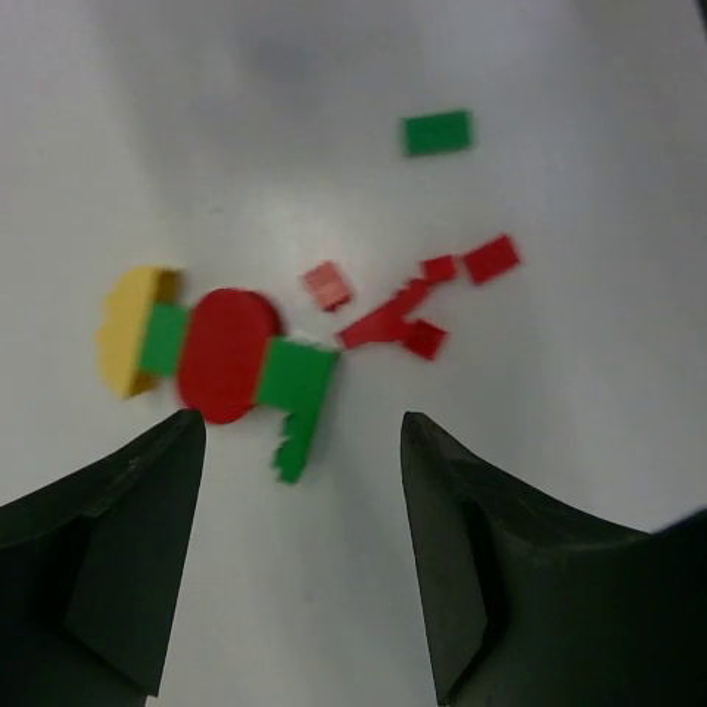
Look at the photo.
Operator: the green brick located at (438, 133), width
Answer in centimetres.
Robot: 1.7 cm
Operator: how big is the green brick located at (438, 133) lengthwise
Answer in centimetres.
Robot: 3.1 cm
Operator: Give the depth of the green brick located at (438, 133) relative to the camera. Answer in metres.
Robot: 0.268 m
